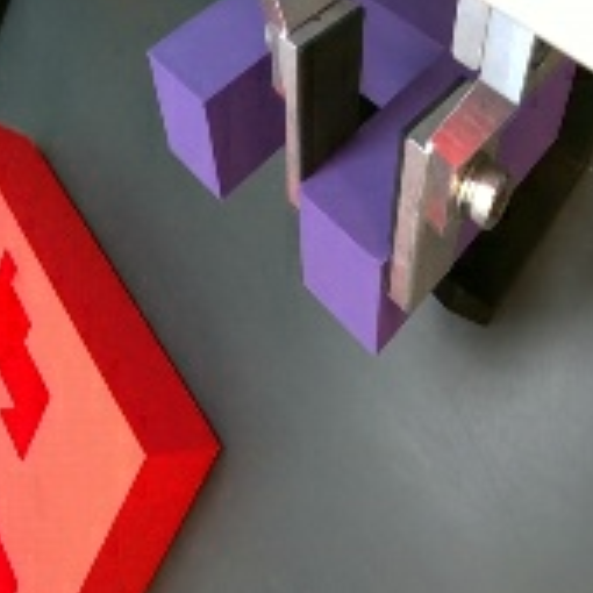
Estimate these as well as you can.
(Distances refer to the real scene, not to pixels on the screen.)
How far is the spot at pixel (340, 298) to the spot at pixel (74, 518)?
16.9 centimetres
depth check: the spot at pixel (256, 423) beyond the spot at pixel (556, 294)?
Yes
Can you tell how much farther the camera is from the spot at pixel (74, 518) than from the spot at pixel (559, 116)?
7.1 centimetres
I'd like the distance from the camera to the spot at pixel (130, 266).
33.2 centimetres
Answer this for the image: the spot at pixel (340, 298) closer to the camera than the spot at pixel (455, 113)?
No
What's the straight distance from the spot at pixel (559, 116) over to the spot at pixel (455, 113)?
9.1 centimetres
